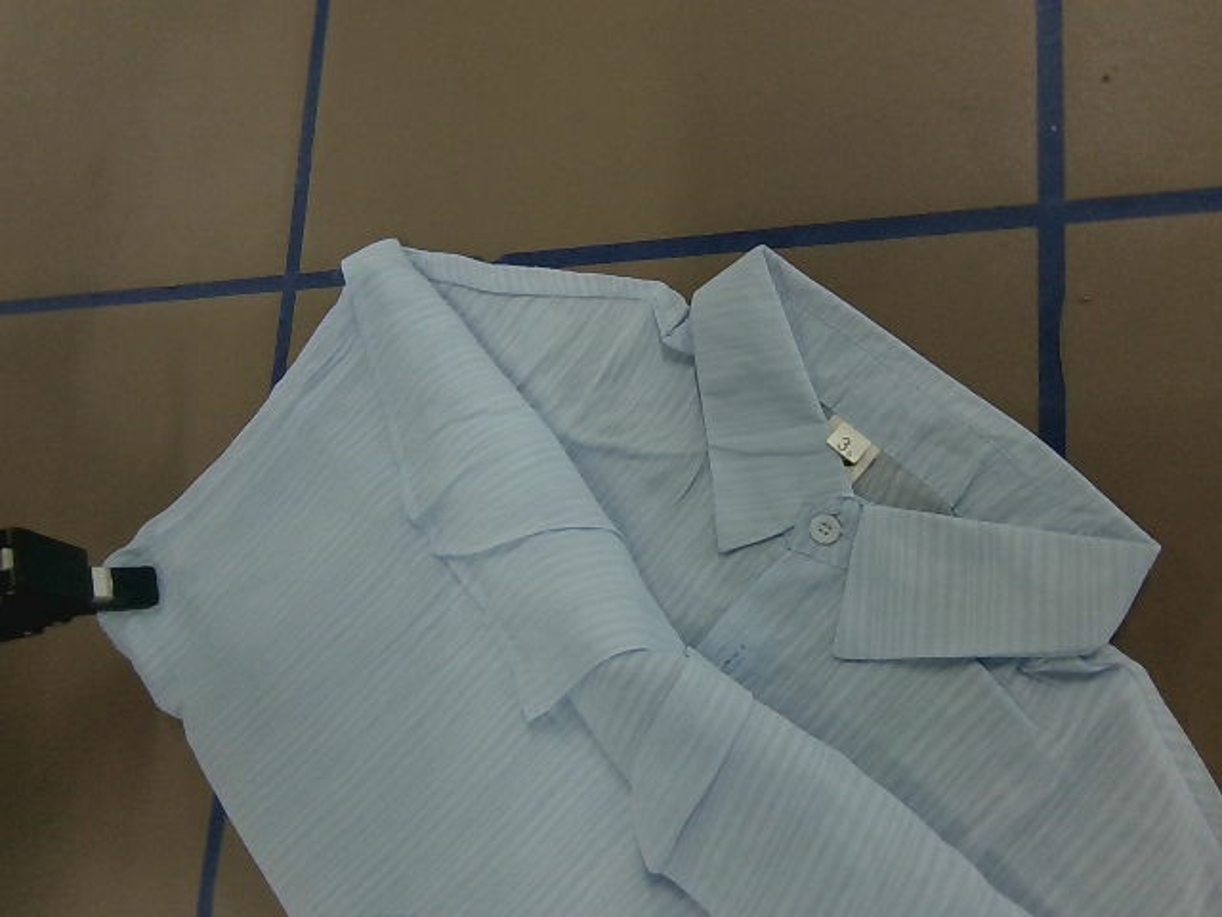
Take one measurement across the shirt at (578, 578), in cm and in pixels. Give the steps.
True span: about 47.6 cm
Edge pixels: (161, 578), (1142, 578)
Span in the image = 1142 - 161 = 981 px
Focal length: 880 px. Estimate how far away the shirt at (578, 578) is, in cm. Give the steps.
Depth = focal length * true span / span in the image = 880 * 47.6 / 981 = 42.7 cm
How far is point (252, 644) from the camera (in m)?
0.460
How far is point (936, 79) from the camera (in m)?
0.389
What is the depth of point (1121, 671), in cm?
32.1
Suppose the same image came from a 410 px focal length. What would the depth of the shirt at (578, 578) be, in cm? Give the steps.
Depth = focal length * true span / span in the image = 410 * 47.6 / 981 = 19.9 cm
